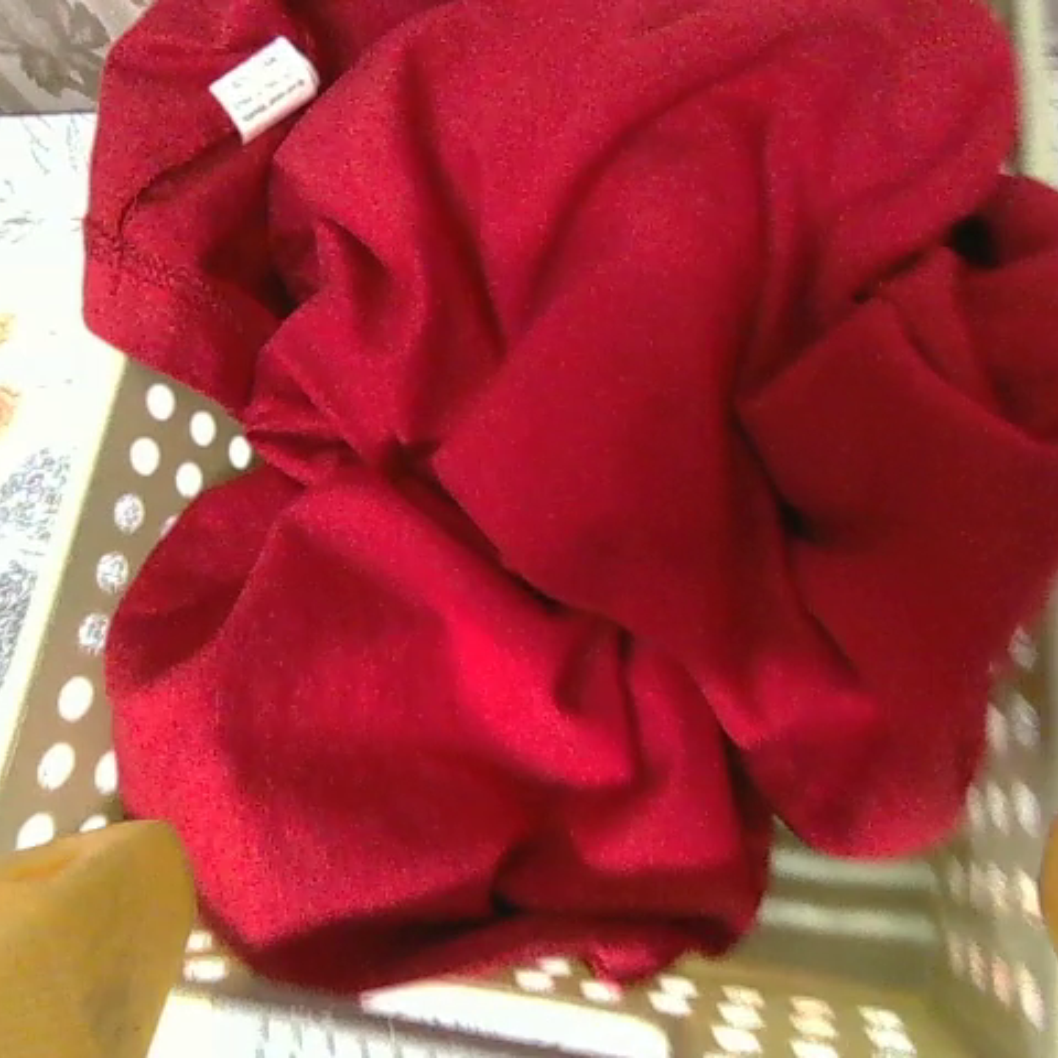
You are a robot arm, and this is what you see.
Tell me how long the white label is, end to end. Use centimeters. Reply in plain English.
2.6 cm, roughly.

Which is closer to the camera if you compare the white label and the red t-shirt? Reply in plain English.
The red t-shirt.

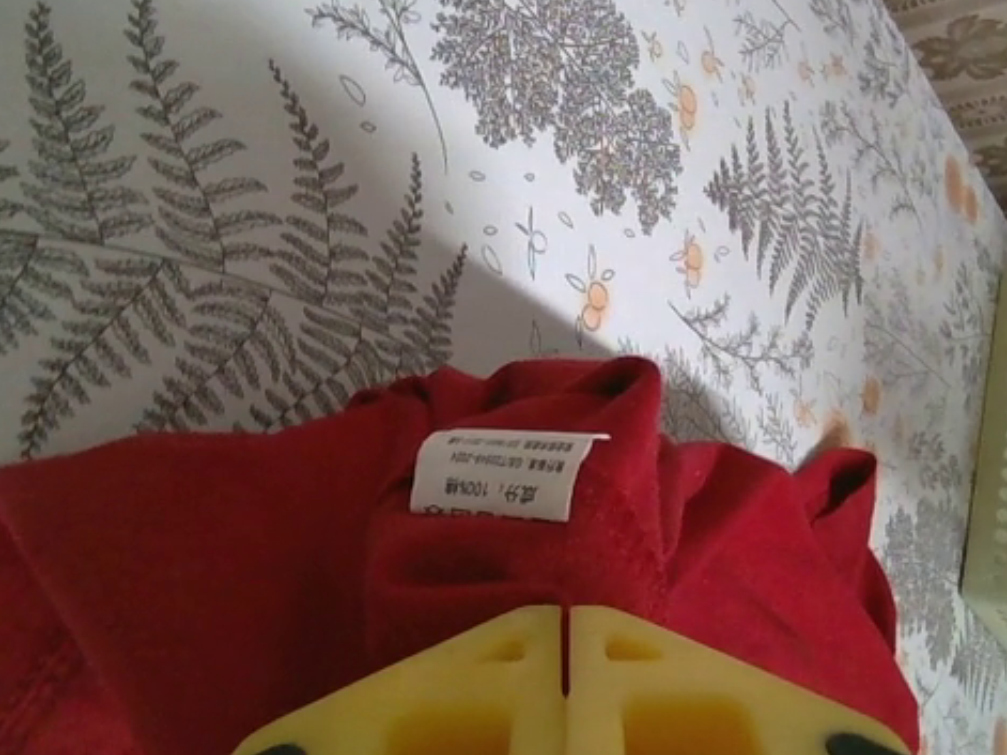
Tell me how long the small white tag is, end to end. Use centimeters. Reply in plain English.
2.3 cm, roughly.

